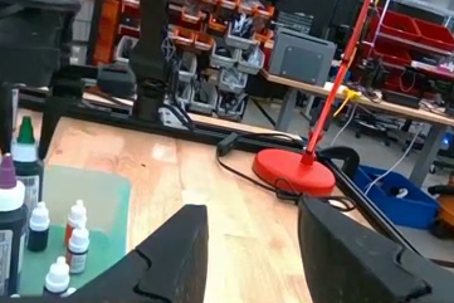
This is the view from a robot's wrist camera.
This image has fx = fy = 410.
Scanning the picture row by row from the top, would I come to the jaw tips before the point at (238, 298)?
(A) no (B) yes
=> (B) yes
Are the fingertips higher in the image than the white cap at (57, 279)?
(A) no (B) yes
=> (B) yes
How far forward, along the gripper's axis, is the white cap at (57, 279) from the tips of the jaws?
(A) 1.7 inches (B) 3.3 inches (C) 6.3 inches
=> (C) 6.3 inches
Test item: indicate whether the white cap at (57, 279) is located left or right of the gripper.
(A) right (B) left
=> (B) left
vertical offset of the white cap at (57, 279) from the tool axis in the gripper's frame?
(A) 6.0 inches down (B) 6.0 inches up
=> (A) 6.0 inches down
